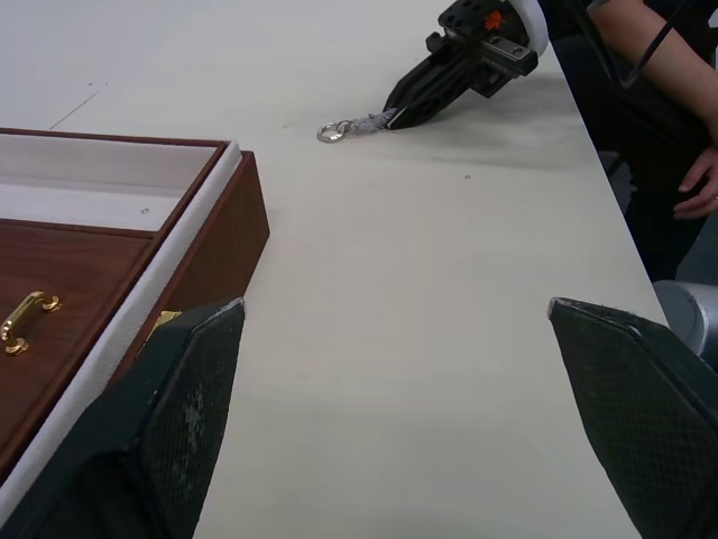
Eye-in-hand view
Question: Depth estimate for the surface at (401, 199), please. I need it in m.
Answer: Roughly 0.259 m

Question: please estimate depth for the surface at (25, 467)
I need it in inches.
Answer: Roughly 4.0 in

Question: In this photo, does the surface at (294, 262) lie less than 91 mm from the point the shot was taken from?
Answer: Nope

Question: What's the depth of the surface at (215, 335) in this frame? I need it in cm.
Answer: Roughly 8.2 cm

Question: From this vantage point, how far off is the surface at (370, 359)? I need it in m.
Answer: Roughly 0.181 m

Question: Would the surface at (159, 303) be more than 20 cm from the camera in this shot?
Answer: Nope

